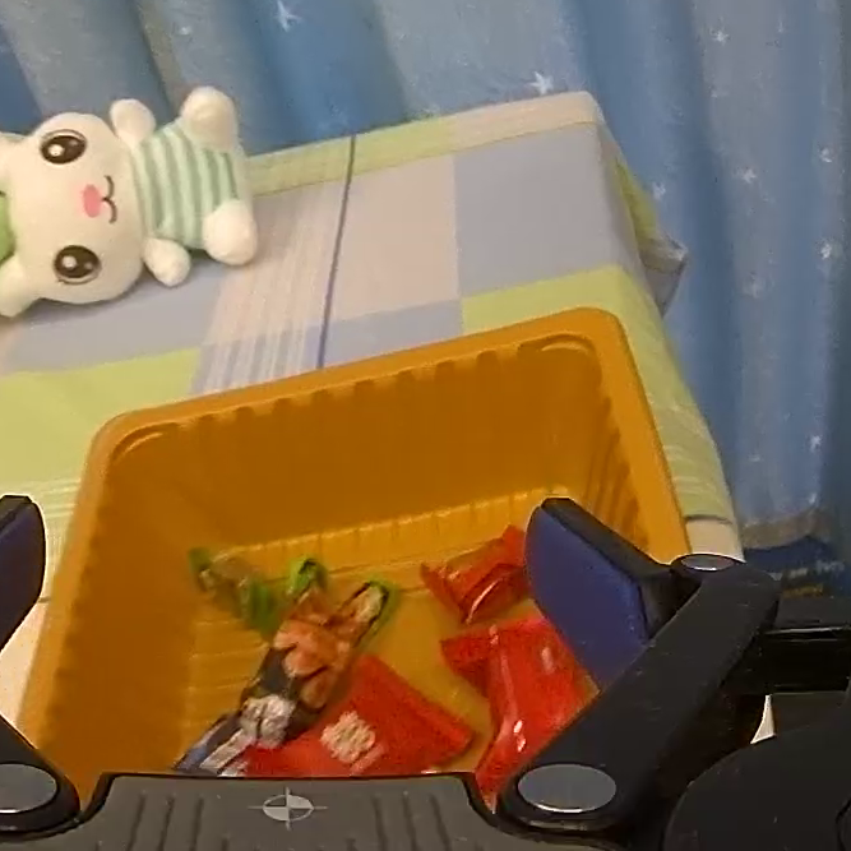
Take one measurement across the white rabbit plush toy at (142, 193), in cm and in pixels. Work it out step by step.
True span ≈ 15.7 cm
Opposite edges: (8, 219), (245, 174)
Span in the image = √((245 − 8)² + (219 − 174)²) = 241 px
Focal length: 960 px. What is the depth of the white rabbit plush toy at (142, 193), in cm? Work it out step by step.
Distance = focal length × true span / span in the image = 960 × 15.7 / 241 = 62.5 cm
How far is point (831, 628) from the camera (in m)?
0.08
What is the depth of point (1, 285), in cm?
62.5
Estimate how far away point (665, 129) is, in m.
0.79
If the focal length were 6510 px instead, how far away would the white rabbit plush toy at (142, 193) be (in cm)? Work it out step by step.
Distance = focal length × true span / span in the image = 6510 × 15.7 / 241 = 424.1 cm
